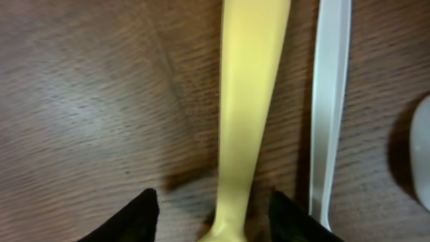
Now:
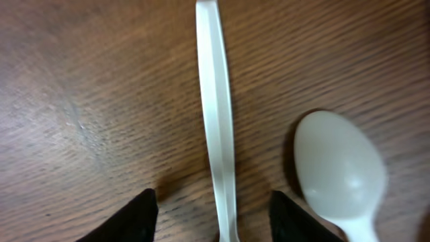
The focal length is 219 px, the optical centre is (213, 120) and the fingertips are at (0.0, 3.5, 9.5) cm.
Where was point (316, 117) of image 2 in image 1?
out of view
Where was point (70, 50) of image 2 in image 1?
[177, 1]
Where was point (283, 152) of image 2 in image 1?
[391, 133]
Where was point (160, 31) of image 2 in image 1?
out of view
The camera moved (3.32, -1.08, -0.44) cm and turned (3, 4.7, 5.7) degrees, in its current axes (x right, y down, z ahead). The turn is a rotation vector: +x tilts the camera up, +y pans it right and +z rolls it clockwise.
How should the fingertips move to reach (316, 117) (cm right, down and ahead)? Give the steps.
Same point in image 1: out of view, so can't triangulate
Depth by eye: about 9.1 cm
Right of the camera = (x - centre x) * depth / focal length = (316 - 213) * 9.1 / 219 = 4.3 cm
Down from the camera = (y - centre y) * depth / focal length = (117 - 120) * 9.1 / 219 = -0.1 cm
From the fingertips = (right, down, depth) - fingertips = (4.3, -0.1, 9.1) - (0.0, 3.5, 9.5) = (4.3, -3.6, -0.4) cm
Between the fingers? no
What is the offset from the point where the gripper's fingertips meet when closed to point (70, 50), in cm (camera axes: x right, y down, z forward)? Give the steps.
Same point in image 1: (177, 1)
Lens distortion: small
With the camera's turn undone = (177, 1) rotated by (-3, -4.7, -5.7) degrees = (148, 18)
Parallax in x = 148 - 70 = 78 px
Pixels from centre = 148 - 213 = -65 px
Depth = (focal length * move right - pixels from centre * move ahead) / parallax = (219 * 3.32 - (-65) * (-0.44)) / 78 = (727.08 - 28.6) / 78 = 698.48 / 78 = 9.0 cm
Right of the camera = (x - centre x) * depth / focal length = (70 - 213) * 9.0 / 219 = -5.9 cm
Down from the camera = (y - centre y) * depth / focal length = (50 - 120) * 9.0 / 219 = -2.9 cm
From the fingertips = (right, down, depth) - fingertips = (-5.9, -2.9, 9.0) - (0.0, 3.5, 9.5) = (-5.9, -6.4, -0.5) cm
Between the fingers? no
